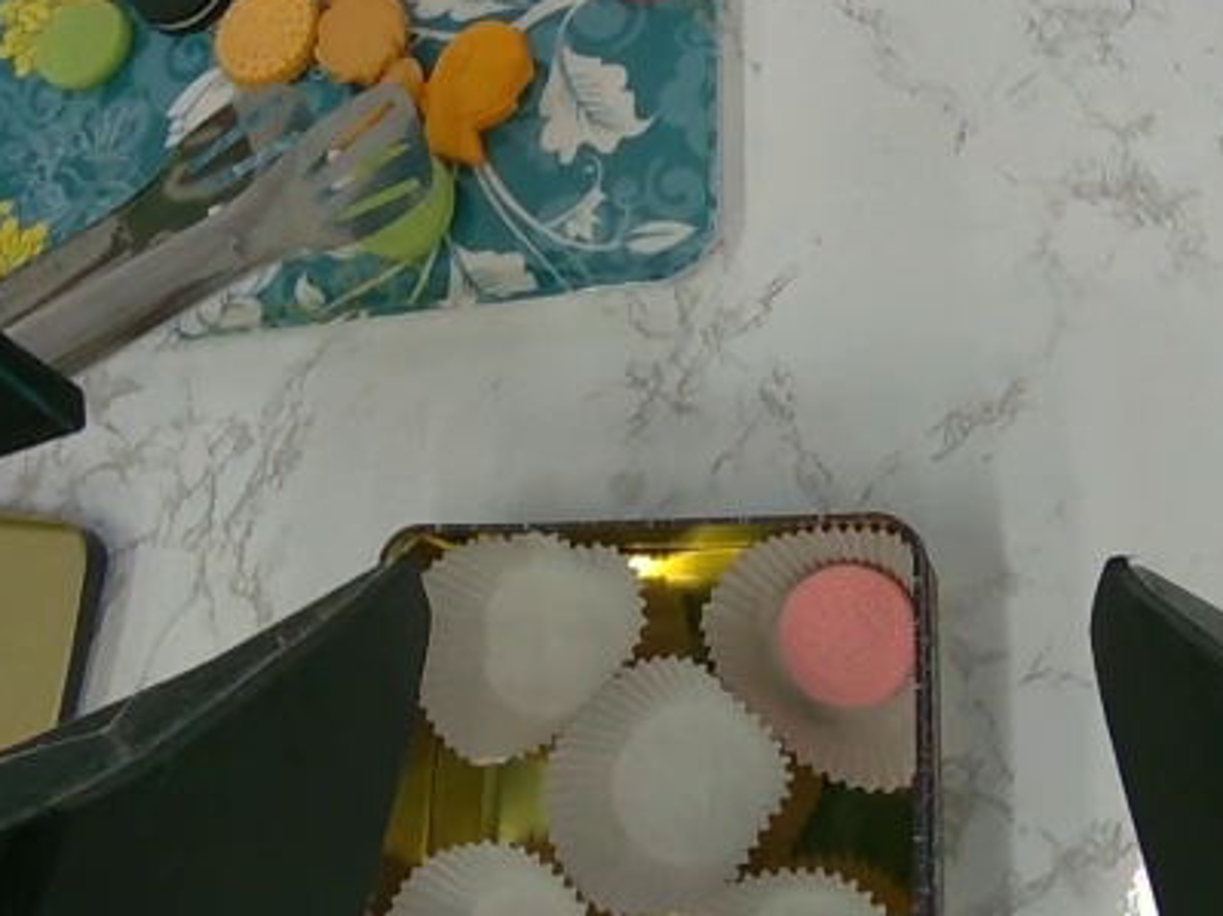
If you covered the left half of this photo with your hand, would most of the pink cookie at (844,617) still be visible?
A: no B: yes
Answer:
B
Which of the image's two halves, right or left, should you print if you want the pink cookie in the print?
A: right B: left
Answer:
A
